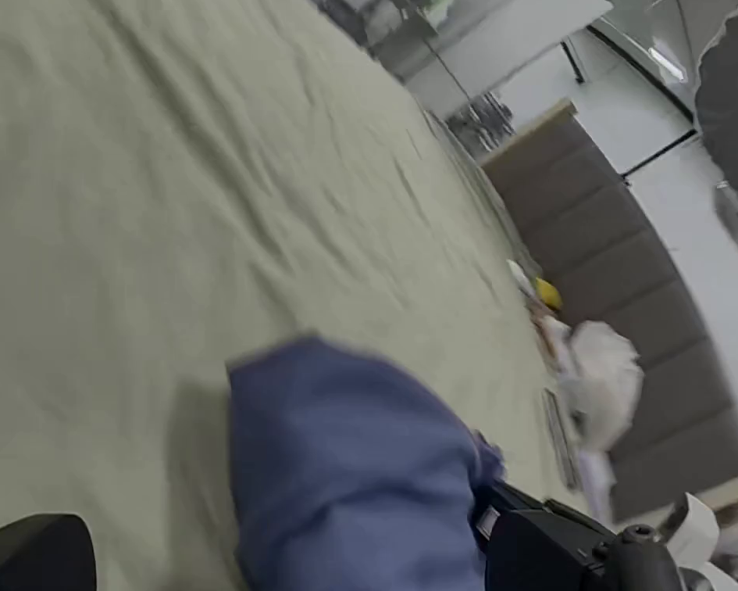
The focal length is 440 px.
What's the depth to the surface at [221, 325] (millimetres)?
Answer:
Looks like 170 millimetres.
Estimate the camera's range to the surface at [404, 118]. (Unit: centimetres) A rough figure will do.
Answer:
Somewhere near 79 centimetres.
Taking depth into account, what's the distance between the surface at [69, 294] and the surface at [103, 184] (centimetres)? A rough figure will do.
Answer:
Roughly 6 centimetres in a straight line.
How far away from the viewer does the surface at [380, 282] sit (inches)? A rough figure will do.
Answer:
That's 13 inches.
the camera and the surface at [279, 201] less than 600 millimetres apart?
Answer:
yes
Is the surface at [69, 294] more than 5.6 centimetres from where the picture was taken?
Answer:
yes
